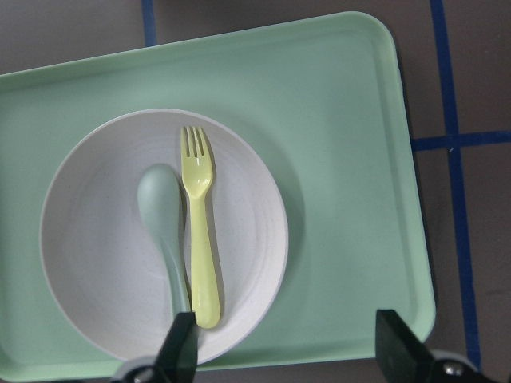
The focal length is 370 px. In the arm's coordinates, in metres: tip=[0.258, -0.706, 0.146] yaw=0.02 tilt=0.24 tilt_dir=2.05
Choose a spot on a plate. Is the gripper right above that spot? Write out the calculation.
Plate: pixel (97, 240)
Spot straight below the gripper: (293, 283)
Gap right in the image ≈ -0.162 m
Gap up in the image ≈ 0.037 m
Image right, in the arm's axes = (cos(yaw), sin(yaw)) = (cos(0.02), sin(0.02)) = (1.000, 0.020)
Image up, in the arm's axes = (-sin(yaw), cos(yaw)) = (-0.020, 1.000)
Move = gap right × image right + gap up × image up = -0.162 × (1.000, 0.020) + 0.037 × (-0.020, 1.000) = (-0.163, 0.034) m
Target = tip + move = (0.258, -0.706) + (-0.163, 0.034) = (0.095, -0.672) m
Distance to move = √((-0.163)² + 0.034²) = 0.167 m
Lined up (within 0.02 m)? 0.167 ≥ 0.02, so no
